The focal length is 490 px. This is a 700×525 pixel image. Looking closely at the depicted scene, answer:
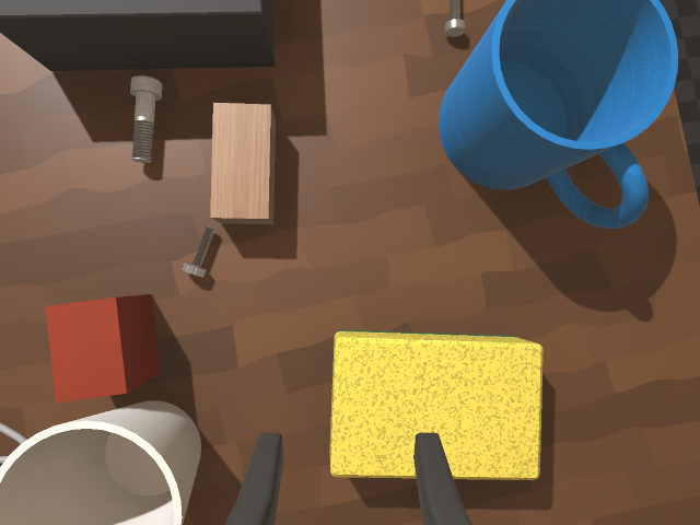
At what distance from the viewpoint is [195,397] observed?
0.265 meters

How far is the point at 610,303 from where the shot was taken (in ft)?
0.918

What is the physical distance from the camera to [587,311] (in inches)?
10.99

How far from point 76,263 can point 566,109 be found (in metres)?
0.284

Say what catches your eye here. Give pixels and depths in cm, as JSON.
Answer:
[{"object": "mug", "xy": [567, 93], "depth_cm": 27.1}, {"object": "block", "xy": [243, 163], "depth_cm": 24.6}, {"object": "sponge", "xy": [439, 397], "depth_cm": 23.6}, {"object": "bolt", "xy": [199, 256], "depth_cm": 26.0}, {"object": "cup", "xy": [104, 469], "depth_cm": 25.5}]

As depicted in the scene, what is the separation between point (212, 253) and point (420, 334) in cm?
12.2

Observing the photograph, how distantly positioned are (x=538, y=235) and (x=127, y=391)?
0.228m

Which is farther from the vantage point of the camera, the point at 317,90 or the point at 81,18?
the point at 317,90

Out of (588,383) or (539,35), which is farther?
(588,383)

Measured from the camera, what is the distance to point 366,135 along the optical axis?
0.903 feet

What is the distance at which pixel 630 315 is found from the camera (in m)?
0.280

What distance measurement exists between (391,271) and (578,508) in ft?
0.556

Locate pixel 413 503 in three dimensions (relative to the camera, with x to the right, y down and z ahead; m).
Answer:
(0.035, 0.133, 0.270)

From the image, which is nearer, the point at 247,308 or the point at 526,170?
the point at 526,170

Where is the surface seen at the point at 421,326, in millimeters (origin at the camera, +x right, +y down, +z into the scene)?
(40, 36, 273)

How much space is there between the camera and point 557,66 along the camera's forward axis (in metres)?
0.264

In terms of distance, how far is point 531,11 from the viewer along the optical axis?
0.223m

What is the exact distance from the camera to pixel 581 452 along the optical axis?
0.906 feet
